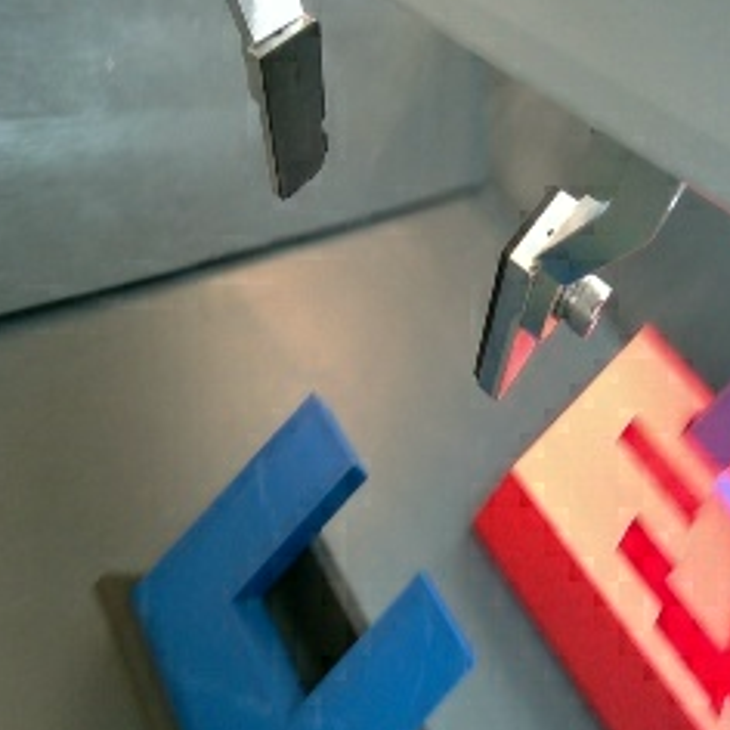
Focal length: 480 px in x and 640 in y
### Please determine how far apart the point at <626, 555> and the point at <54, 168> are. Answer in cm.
approx 39.9 cm

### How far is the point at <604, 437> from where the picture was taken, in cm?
I'd estimate 33.0 cm.

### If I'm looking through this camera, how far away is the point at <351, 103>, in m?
About 0.436 m.

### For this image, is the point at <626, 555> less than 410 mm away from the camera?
yep

